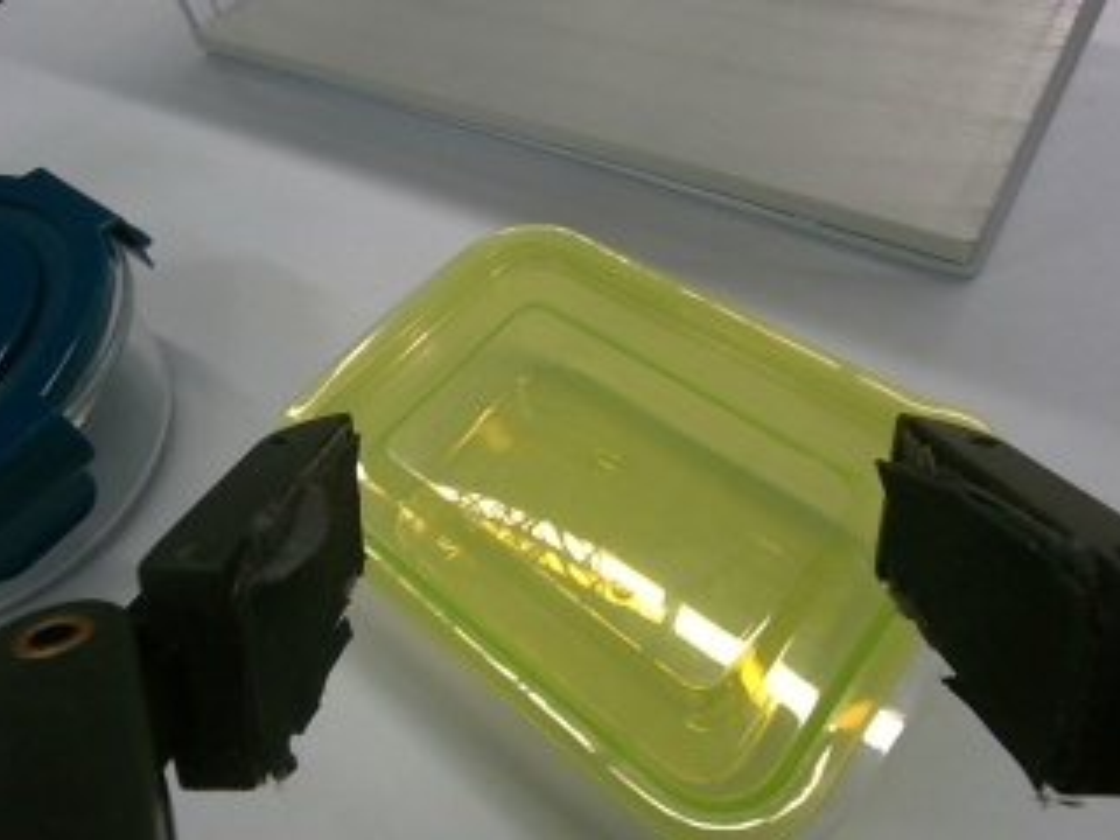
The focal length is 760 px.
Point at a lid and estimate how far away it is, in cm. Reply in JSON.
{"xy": [621, 446], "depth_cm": 22.7}
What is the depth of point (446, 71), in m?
0.346
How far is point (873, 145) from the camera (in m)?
0.280
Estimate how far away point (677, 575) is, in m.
0.207
